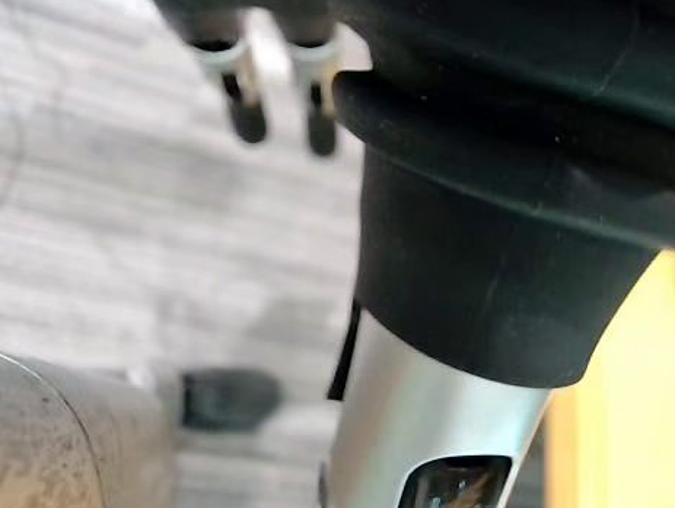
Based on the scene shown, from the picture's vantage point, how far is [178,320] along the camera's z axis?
50.8cm

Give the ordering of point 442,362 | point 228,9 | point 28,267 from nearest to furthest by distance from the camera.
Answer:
point 442,362 < point 228,9 < point 28,267

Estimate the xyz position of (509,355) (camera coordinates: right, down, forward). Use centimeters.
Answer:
(3.6, 2.1, 9.2)

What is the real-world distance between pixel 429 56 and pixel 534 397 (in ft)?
0.246

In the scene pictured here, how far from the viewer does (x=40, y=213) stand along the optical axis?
0.493m

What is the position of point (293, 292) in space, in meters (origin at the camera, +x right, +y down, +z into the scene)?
(-0.055, 0.048, 0.556)

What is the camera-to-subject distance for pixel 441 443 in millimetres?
101

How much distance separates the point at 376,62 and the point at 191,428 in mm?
489

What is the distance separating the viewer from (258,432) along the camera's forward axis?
1.653 feet

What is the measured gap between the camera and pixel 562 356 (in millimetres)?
93

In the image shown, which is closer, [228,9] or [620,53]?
[620,53]

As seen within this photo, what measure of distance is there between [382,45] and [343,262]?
20.17 inches

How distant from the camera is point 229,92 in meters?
0.185

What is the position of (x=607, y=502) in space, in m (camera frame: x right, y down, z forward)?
(0.222, 0.204, 0.370)

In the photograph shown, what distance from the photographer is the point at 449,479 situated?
106mm

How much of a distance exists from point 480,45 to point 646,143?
3.4cm

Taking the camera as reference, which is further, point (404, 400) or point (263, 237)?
point (263, 237)

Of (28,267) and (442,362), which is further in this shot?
(28,267)

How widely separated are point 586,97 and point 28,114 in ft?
2.036

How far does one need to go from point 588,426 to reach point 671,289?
0.190m

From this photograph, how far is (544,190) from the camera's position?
0.073 meters

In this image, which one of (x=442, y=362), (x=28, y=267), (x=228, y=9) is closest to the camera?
(x=442, y=362)

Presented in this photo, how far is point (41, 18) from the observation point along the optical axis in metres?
0.554
